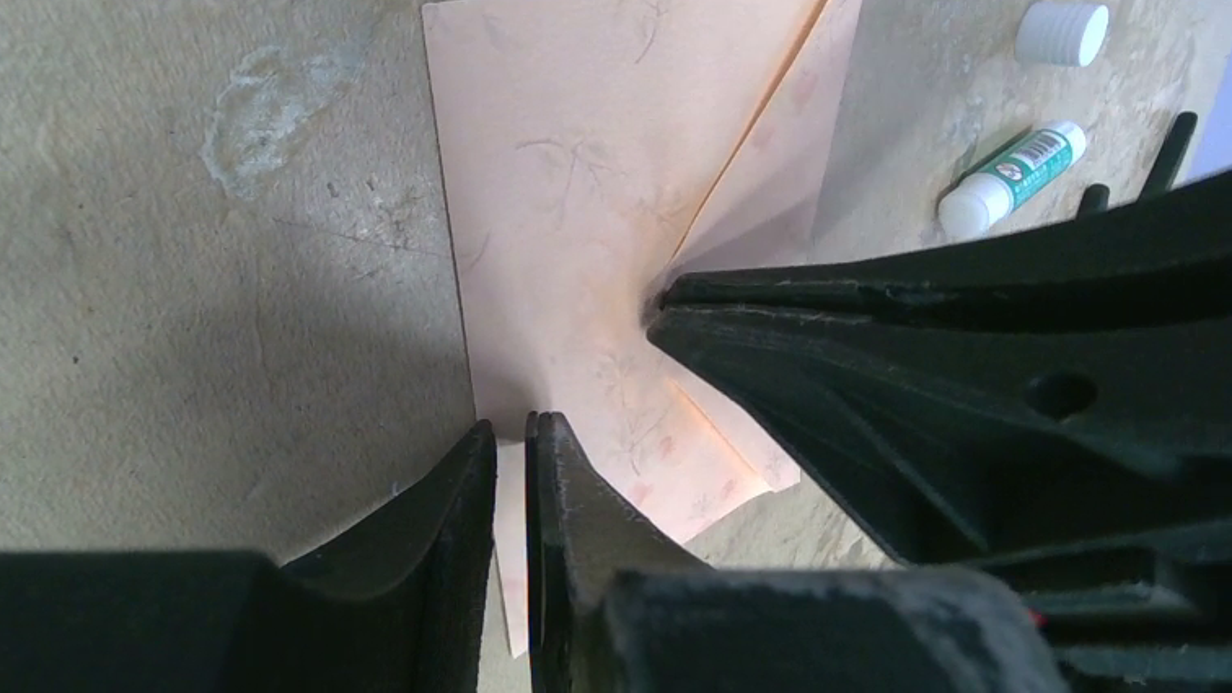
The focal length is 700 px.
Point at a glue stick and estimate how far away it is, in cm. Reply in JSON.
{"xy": [1019, 172], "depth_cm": 24.8}
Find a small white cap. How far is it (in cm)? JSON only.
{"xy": [1061, 33], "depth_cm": 23.3}
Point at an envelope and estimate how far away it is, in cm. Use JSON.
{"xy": [634, 93], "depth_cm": 14.2}
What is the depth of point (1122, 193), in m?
0.402
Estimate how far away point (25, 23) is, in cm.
8.1
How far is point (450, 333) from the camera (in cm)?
13.6
